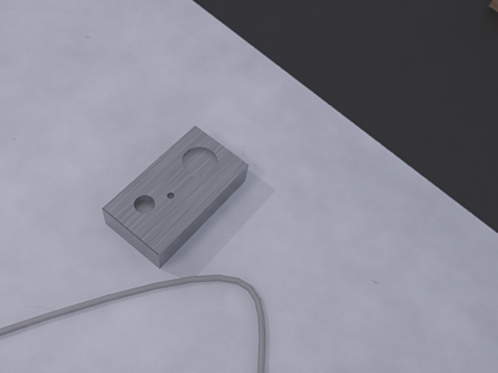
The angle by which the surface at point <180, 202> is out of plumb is 90 degrees.
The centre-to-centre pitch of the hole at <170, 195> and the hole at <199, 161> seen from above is 3 cm.
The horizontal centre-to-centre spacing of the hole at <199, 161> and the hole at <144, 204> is 5 cm.
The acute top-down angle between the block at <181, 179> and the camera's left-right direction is 52 degrees.
